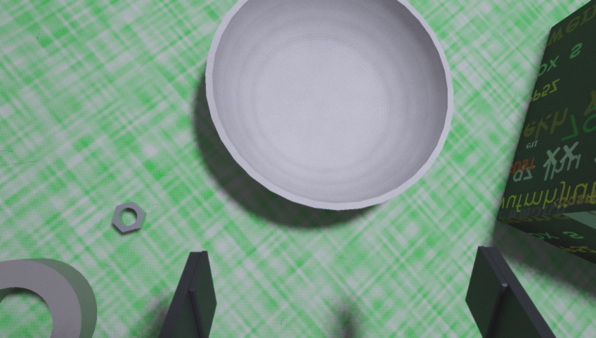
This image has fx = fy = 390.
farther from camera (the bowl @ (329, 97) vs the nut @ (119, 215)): the bowl
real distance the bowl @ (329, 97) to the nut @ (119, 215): 0.12 meters
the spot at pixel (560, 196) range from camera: 0.18 meters
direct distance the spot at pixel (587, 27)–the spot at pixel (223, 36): 0.19 meters
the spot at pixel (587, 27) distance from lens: 0.21 meters
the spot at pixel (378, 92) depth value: 0.22 meters
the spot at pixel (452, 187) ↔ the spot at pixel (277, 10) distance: 0.13 meters
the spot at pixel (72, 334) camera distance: 0.16 meters
